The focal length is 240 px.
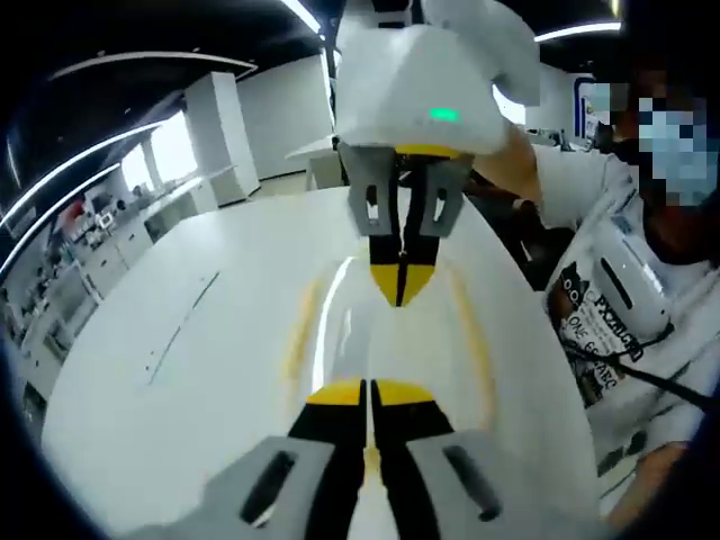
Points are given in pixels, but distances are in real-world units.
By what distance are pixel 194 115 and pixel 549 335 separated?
194.84 inches

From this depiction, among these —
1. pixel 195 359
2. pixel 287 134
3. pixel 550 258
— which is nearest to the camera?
pixel 195 359

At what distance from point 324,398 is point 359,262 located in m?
0.302

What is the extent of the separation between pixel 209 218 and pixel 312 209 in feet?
1.578

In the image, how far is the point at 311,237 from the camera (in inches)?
18.67

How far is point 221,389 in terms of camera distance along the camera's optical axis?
21.3cm

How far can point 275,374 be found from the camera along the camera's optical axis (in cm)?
23.0

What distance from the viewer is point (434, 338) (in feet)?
0.803

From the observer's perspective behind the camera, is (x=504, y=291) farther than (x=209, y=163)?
No

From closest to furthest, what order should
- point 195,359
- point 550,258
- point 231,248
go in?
1. point 195,359
2. point 231,248
3. point 550,258

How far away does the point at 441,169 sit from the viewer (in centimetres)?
12.5

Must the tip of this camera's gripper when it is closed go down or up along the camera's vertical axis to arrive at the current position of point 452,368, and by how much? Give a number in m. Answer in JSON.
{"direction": "down", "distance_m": 0.048}

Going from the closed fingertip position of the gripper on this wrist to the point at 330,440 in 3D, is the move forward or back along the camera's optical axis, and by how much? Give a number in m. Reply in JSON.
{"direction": "back", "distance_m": 0.066}

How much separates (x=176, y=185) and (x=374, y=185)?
5881 mm

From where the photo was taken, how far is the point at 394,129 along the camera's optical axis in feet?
0.200

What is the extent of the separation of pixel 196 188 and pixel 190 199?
16.0cm

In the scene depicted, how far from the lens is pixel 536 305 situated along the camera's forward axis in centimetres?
24.9

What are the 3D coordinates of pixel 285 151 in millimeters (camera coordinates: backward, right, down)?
(-4141, -1620, -2353)

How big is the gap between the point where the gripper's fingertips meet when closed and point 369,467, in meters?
0.113

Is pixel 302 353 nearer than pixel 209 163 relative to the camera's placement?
Yes

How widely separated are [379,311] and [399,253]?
0.142 meters

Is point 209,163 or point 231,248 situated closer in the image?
point 231,248

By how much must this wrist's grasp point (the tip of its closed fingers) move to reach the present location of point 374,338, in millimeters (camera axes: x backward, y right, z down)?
(-133, 11, 26)

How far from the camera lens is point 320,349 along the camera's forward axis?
25.4cm

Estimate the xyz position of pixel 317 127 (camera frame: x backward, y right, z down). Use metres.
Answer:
(-3.888, -0.922, -2.691)

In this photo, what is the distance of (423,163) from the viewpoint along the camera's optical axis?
12.7 centimetres

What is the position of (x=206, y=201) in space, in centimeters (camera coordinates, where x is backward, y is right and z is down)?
(-239.0, -199.3, -83.6)
